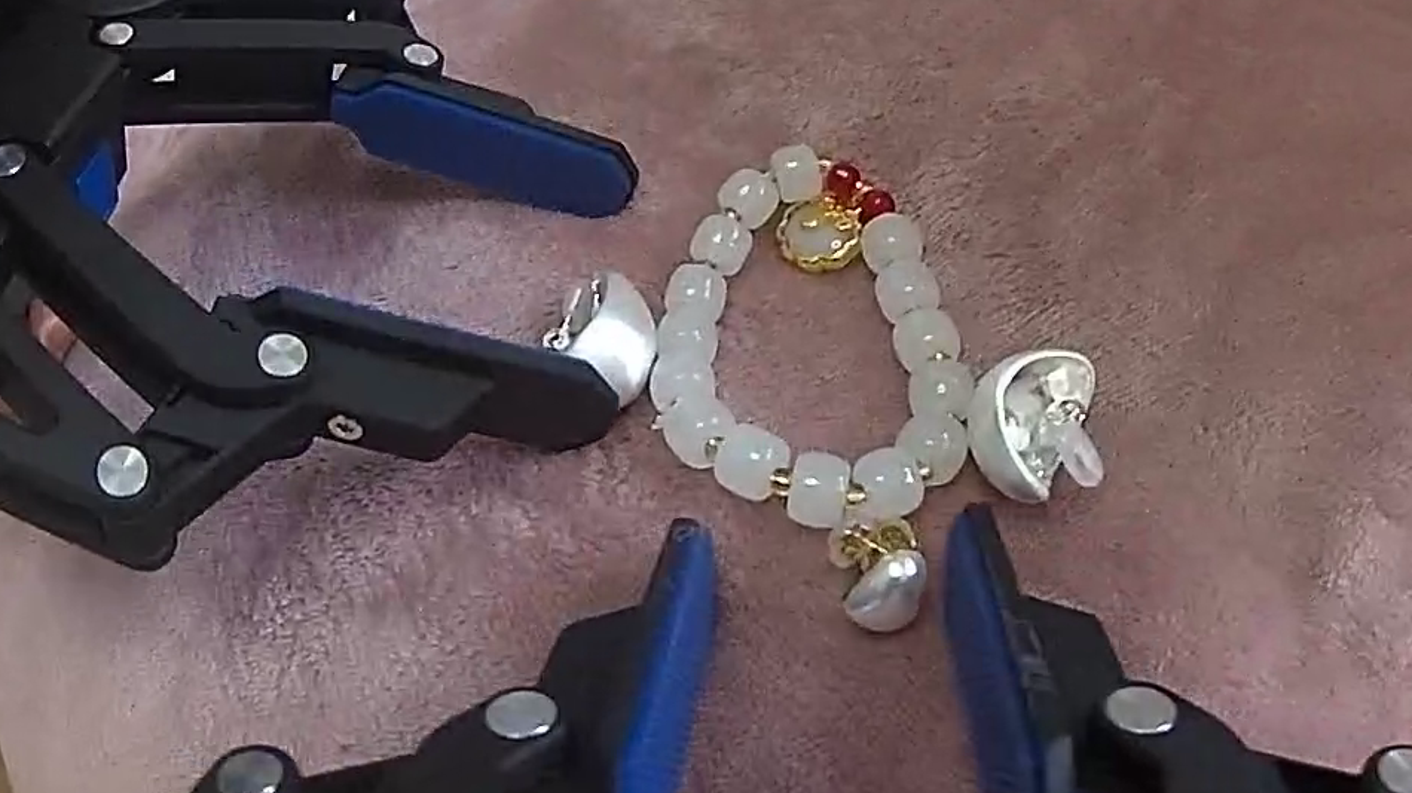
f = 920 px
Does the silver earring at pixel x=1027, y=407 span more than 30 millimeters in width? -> no
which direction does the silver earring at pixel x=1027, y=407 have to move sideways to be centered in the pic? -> left
